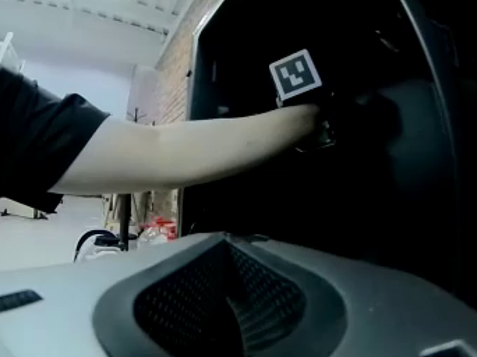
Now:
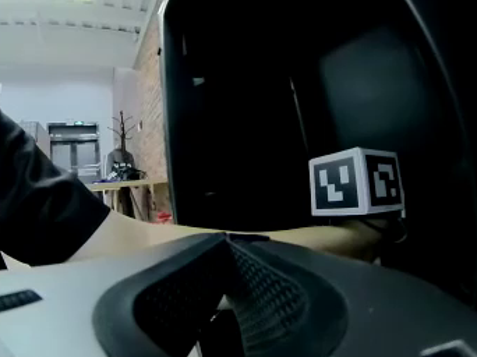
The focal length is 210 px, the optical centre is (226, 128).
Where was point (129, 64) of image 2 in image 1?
[151, 63]
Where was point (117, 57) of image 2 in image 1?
[142, 55]
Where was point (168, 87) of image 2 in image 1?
[193, 110]
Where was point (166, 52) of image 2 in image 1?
[196, 75]
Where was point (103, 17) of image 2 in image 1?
[135, 14]
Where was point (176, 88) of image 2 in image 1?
[200, 112]
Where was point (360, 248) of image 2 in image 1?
hidden
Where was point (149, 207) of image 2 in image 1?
[147, 207]
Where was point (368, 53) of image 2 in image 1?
[393, 106]
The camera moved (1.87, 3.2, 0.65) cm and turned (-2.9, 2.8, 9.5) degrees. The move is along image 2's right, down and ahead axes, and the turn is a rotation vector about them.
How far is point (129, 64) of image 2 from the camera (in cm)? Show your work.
Match in image 1: (151, 63)
Lens distortion: too large to triangulate
Depth: about 274.6 cm
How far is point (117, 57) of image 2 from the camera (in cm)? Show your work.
Match in image 1: (142, 55)
Lens distortion: too large to triangulate
Depth: about 266.5 cm
